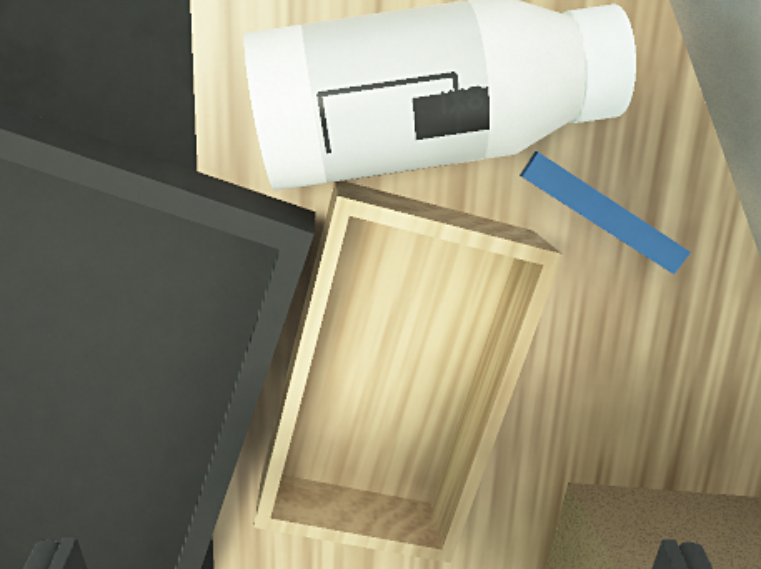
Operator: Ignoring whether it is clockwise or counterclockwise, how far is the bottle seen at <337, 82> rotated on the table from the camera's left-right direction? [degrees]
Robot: approximately 8°
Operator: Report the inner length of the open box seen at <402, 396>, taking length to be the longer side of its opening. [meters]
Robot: approximately 0.102m
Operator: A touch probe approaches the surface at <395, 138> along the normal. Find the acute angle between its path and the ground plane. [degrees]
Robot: approximately 61°
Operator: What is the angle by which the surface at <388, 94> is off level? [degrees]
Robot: approximately 4°
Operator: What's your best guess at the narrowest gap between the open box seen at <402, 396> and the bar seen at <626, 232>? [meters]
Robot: approximately 0.012m
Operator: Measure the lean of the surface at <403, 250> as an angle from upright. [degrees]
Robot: approximately 90°
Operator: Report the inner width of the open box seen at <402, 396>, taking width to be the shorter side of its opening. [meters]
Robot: approximately 0.059m
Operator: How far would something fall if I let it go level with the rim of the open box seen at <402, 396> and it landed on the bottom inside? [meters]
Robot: approximately 0.027m
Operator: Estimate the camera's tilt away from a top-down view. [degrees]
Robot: approximately 18°
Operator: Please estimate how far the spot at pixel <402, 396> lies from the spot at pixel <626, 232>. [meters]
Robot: approximately 0.094m
